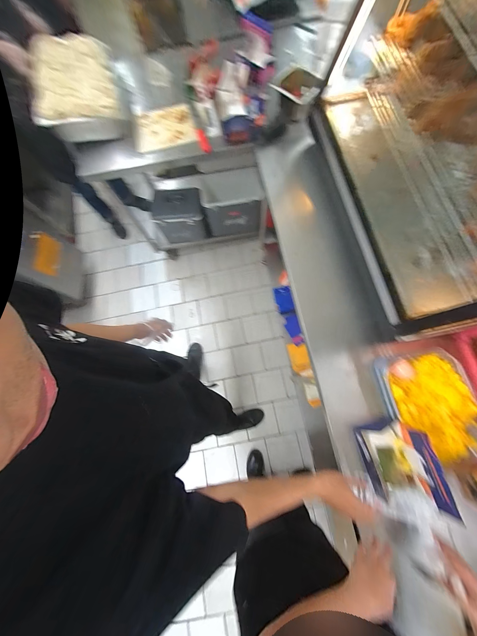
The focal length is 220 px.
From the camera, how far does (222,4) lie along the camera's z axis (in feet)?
4.542

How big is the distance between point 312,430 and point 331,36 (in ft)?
7.148

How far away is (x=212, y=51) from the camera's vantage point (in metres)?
1.050

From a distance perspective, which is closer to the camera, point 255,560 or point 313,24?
point 255,560

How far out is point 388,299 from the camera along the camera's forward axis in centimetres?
62.0

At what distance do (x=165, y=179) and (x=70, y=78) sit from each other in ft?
3.286

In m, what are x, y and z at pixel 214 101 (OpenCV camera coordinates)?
(-0.112, -1.028, 1.036)

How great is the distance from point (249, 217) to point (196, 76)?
71.7cm

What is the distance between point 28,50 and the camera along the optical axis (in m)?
0.949

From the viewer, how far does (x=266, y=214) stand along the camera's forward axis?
1.485 m

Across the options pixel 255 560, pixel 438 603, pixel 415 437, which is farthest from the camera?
pixel 255 560

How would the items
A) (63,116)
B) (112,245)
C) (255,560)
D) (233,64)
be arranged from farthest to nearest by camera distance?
1. (112,245)
2. (233,64)
3. (63,116)
4. (255,560)

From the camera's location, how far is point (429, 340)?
0.727 m

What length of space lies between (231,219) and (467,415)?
57.53 inches

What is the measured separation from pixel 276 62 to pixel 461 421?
171.3 cm

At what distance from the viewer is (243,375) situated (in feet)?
5.045

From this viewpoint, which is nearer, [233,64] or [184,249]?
[233,64]

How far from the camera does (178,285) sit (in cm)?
176.9

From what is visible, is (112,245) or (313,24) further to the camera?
(112,245)

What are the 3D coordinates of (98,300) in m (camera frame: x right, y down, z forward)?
(-1.138, -0.143, 1.781)

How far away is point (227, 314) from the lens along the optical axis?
1.667 metres

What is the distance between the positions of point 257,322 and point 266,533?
44.28 inches

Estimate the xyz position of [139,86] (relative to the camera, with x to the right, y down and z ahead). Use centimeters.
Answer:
(-54.1, -126.1, 118.9)
